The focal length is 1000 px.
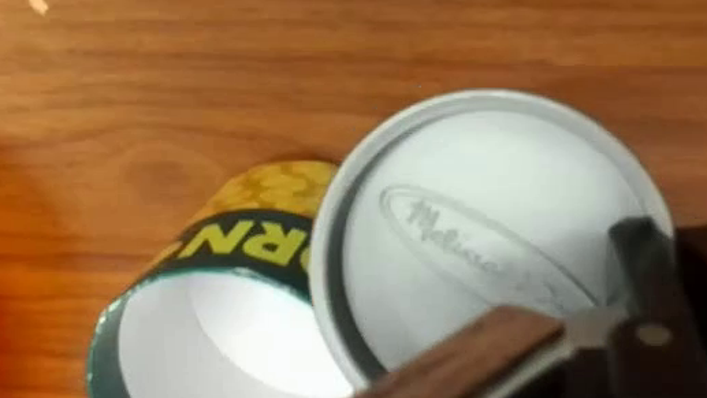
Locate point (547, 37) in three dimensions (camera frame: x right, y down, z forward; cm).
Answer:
(4.2, -3.5, 21.1)

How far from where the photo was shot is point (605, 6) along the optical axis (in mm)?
204

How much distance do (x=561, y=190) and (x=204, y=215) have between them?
8.8cm

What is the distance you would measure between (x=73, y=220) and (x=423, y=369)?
0.558 ft

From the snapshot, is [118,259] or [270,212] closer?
[270,212]

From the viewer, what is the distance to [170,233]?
0.263m

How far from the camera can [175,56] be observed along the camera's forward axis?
241 mm

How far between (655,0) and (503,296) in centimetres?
7.3

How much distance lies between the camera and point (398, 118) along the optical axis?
175 mm

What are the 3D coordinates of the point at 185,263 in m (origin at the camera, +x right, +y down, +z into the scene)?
(-0.031, 0.012, 0.198)

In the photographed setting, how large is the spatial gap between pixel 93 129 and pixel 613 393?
0.176 meters

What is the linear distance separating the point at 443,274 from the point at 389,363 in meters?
0.021

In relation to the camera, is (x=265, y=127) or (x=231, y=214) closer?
(x=231, y=214)

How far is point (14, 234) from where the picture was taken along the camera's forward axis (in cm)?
27.6

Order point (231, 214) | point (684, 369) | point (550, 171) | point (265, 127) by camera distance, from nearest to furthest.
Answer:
point (684, 369), point (550, 171), point (231, 214), point (265, 127)

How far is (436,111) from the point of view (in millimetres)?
172

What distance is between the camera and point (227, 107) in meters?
0.243

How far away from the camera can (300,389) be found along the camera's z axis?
20.5 centimetres

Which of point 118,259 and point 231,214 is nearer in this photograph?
point 231,214

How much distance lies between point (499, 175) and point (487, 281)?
1.9cm

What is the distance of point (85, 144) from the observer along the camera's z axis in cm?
25.9

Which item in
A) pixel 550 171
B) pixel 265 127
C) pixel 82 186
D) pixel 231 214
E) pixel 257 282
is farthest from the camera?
pixel 82 186

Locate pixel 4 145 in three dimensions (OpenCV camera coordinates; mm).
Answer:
(-85, -13, 266)
